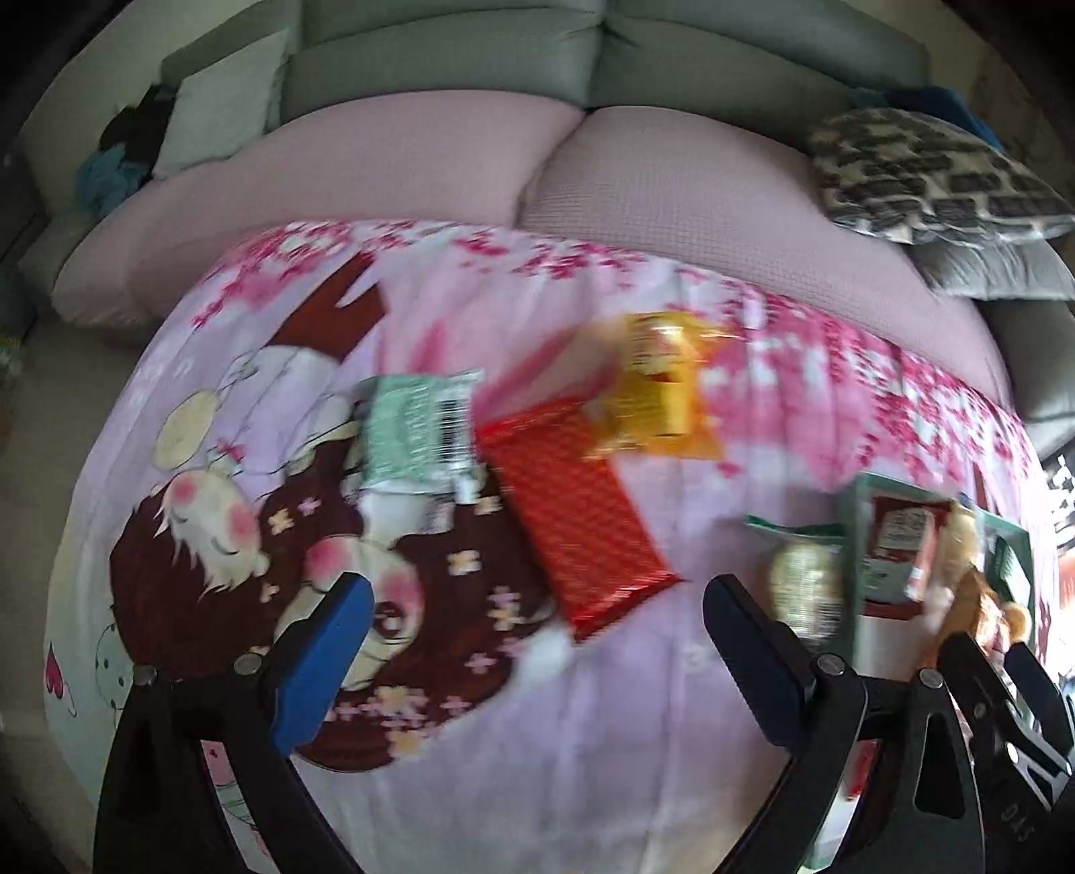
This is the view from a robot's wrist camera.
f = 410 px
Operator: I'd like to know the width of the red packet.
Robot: 51mm
